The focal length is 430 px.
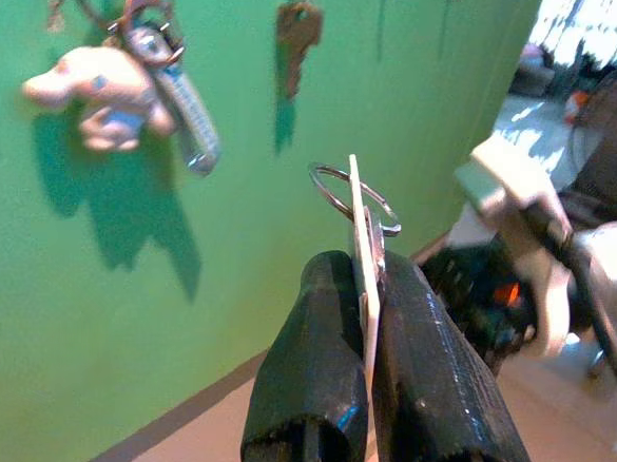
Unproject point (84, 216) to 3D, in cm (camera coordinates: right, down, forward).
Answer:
(-10.7, -0.7, 20.9)

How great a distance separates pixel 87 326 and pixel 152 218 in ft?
0.223

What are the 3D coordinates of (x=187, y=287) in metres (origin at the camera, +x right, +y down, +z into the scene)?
(-0.077, 0.036, 0.277)

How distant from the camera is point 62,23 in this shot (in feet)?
0.555

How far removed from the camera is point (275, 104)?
0.267 metres

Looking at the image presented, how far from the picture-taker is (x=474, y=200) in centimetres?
17.7

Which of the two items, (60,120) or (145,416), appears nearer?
(60,120)

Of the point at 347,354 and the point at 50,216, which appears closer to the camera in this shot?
the point at 347,354

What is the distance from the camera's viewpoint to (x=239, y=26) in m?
0.226

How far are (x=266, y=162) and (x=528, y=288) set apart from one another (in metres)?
0.171

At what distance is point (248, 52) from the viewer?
0.236 metres

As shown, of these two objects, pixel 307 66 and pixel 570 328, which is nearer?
pixel 570 328

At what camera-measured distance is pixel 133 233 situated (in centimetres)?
23.2

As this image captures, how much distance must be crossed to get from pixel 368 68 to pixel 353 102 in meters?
0.027

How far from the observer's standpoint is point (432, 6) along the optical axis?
1.127ft

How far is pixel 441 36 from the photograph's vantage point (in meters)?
0.369

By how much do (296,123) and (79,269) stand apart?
0.155m

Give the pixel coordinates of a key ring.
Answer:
[355,195]
